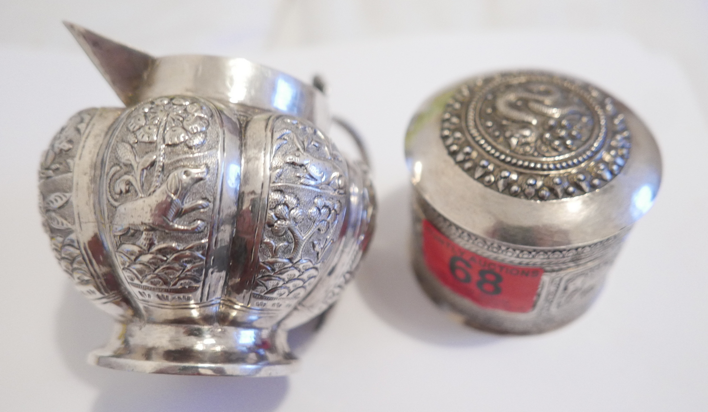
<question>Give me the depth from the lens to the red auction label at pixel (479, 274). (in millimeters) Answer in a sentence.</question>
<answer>The camera is separated from the red auction label at pixel (479, 274) by 209 millimeters.</answer>
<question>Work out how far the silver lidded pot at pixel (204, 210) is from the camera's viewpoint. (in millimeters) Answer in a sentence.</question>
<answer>From the lens, the silver lidded pot at pixel (204, 210) is about 171 millimeters away.</answer>
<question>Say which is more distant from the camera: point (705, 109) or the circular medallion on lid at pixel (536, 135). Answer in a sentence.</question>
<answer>Looking at point (705, 109) and the circular medallion on lid at pixel (536, 135), the one further back is point (705, 109).</answer>
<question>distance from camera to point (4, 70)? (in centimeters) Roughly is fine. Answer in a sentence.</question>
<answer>Point (4, 70) sits 26 centimeters from the camera.</answer>
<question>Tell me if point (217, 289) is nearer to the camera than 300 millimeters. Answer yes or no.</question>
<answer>Yes.</answer>
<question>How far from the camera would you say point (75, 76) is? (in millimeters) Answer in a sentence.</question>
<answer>Point (75, 76) sits 273 millimeters from the camera.</answer>
